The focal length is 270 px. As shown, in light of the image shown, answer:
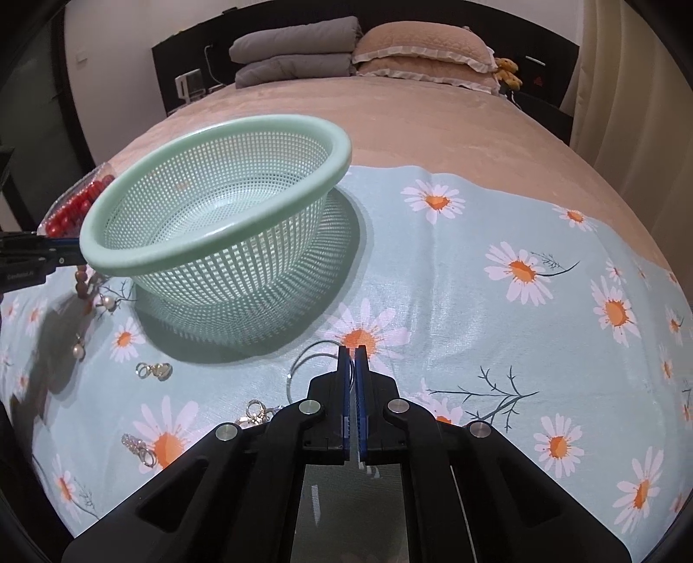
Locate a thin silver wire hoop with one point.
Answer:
(309, 357)

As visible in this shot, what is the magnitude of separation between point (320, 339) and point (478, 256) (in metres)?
0.128

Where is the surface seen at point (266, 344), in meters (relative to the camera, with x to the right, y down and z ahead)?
(-0.049, 0.035, 0.156)

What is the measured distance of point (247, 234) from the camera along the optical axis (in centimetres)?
10.4

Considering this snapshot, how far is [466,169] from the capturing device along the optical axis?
276 millimetres

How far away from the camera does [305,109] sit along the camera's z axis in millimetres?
464

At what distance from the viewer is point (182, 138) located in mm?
202

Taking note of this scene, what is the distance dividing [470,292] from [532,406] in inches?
3.39

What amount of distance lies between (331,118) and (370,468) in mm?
489

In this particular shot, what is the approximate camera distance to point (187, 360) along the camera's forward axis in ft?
0.481

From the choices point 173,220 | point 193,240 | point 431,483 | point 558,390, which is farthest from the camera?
point 173,220

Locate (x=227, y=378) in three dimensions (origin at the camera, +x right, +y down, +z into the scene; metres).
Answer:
(-0.070, 0.054, 0.141)

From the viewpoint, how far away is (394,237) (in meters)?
0.198

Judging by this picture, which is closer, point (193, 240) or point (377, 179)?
point (193, 240)

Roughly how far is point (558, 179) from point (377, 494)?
453 mm

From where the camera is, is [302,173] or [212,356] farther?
[302,173]

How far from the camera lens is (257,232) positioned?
107mm

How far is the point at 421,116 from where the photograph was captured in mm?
420
